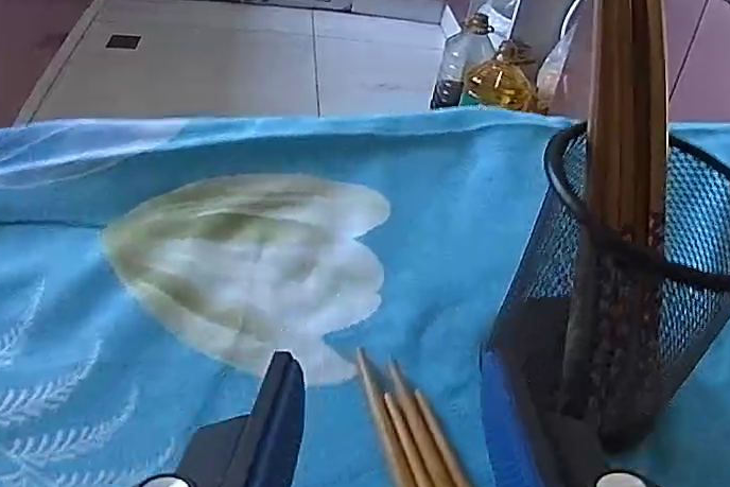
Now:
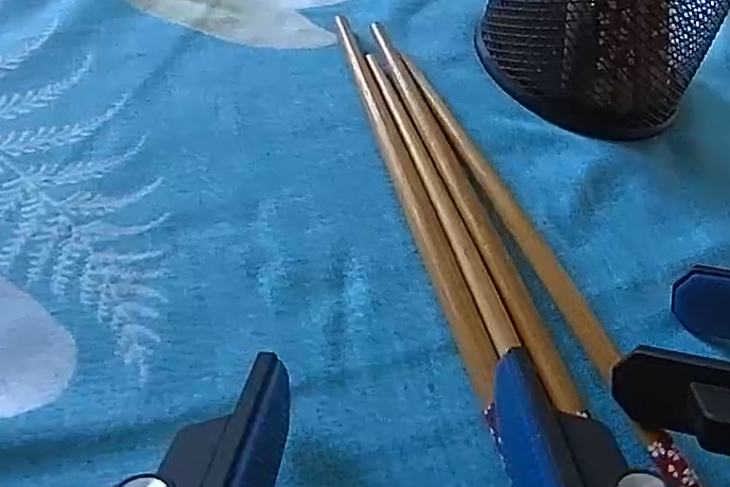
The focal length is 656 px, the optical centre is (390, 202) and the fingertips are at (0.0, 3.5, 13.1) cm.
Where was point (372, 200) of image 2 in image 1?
out of view
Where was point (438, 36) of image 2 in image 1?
[448, 359]
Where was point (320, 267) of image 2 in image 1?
out of view
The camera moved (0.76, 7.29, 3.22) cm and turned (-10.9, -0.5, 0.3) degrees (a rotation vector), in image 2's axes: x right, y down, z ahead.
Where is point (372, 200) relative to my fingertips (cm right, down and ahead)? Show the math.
In image 1: out of view, so can't triangulate
Estimated depth ≈ 17.3 cm
Right of the camera = (x - centre x) × depth / focal length = (372 - 390) × 17.3 / 656 = -0.5 cm
Down from the camera = (y - centre y) × depth / focal length = (200 - 202) × 17.3 / 656 = -0.1 cm
Offset = (right, down, depth) - fingertips = (-0.5, -0.1, 17.3) - (0.0, 3.5, 13.1) = (-0.5, -3.6, 4.2) cm
Would the fingertips close on that exact spot? no
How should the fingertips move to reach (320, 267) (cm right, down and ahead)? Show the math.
In image 1: out of view, so can't triangulate
Estimated depth ≈ 15.6 cm
Right of the camera = (x - centre x) × depth / focal length = (320 - 390) × 15.6 / 656 = -1.7 cm
Down from the camera = (y - centre y) × depth / focal length = (267 - 202) × 15.6 / 656 = 1.5 cm
Offset = (right, down, depth) - fingertips = (-1.7, 1.5, 15.6) - (0.0, 3.5, 13.1) = (-1.7, -2.0, 2.5) cm
Would the fingertips close on that exact spot? no
